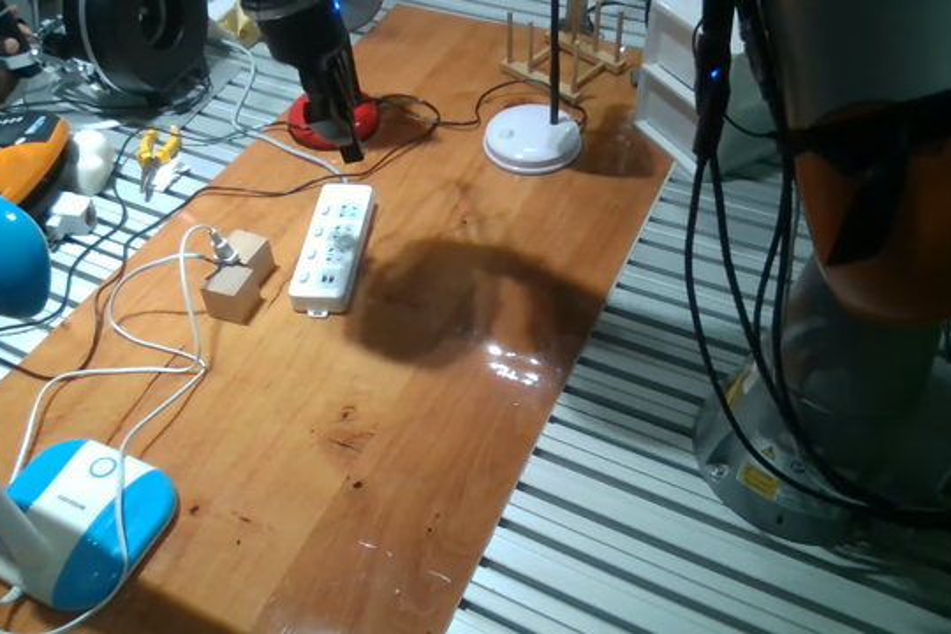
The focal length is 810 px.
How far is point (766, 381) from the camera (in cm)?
70.5
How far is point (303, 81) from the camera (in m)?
0.746
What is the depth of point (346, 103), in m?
0.787
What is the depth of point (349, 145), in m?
0.817
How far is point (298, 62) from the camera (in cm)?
73.5
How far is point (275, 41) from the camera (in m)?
0.727
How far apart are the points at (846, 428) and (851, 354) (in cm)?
6.3
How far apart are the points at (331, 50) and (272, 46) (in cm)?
5.5
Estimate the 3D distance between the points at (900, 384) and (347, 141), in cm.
54.4
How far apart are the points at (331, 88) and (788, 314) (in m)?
0.462
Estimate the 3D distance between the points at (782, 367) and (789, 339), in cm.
2.5
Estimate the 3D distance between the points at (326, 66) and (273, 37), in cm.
5.8
